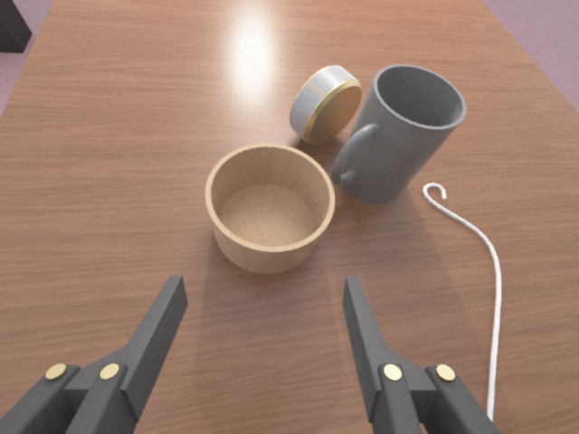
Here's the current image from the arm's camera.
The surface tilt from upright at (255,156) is 1 deg.
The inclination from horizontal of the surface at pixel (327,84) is 21 deg.
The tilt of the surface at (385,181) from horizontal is 90 deg.
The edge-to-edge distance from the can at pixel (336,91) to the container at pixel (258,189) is 5cm.
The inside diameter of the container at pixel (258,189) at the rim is 10cm.
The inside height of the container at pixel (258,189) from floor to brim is 6cm.
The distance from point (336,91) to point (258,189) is 13cm.
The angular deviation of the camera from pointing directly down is 30 deg.
